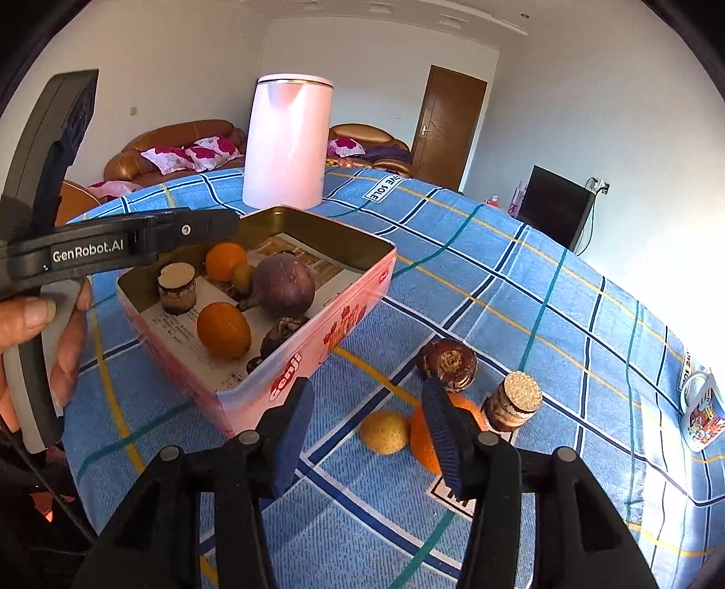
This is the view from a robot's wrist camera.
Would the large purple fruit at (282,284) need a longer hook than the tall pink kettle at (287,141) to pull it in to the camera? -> no
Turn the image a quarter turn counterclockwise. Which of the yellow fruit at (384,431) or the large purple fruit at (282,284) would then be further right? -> the yellow fruit
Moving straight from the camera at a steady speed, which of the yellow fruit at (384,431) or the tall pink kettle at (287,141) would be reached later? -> the tall pink kettle
